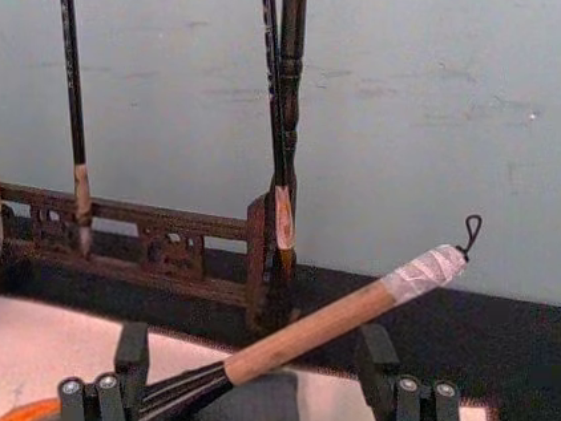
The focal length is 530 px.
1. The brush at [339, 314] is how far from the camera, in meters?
0.236
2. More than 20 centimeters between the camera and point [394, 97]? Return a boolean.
True
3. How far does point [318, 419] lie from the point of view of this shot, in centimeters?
32.6
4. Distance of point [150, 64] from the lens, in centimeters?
48.8
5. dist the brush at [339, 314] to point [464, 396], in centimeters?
16.6
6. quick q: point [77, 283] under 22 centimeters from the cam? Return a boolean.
False
